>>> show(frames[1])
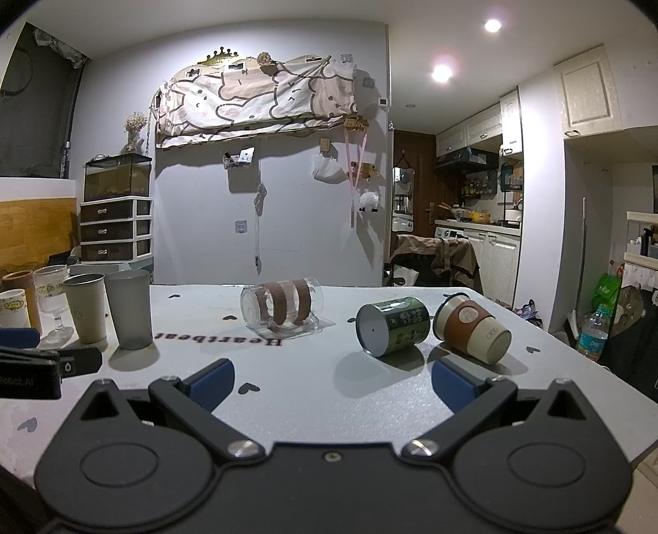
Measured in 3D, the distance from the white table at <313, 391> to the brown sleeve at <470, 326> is 0.222 m.
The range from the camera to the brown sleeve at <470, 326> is 0.383 m.
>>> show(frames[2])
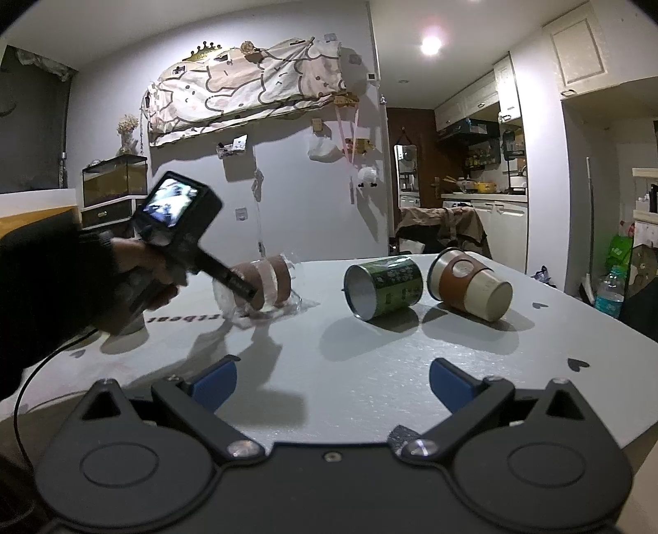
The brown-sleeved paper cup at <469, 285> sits 0.349 m from the camera.
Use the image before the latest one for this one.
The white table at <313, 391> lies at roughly 0.325 m from the camera.
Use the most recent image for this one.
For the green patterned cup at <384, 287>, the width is 0.069 m.
